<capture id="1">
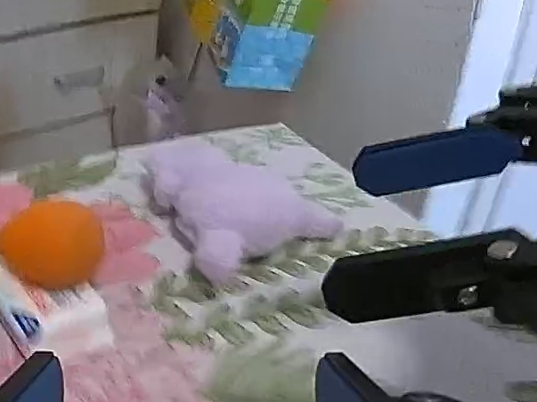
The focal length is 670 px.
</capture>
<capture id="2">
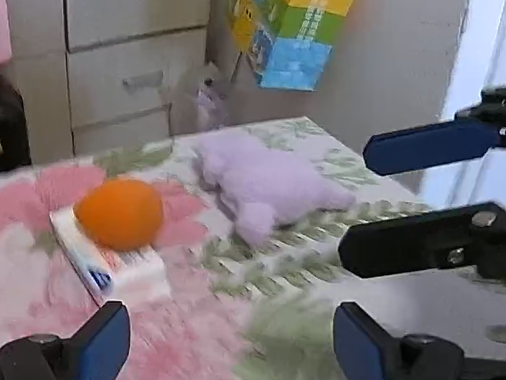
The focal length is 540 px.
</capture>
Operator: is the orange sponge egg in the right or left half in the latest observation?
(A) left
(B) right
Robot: (A) left
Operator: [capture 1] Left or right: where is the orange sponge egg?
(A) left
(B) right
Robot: (A) left
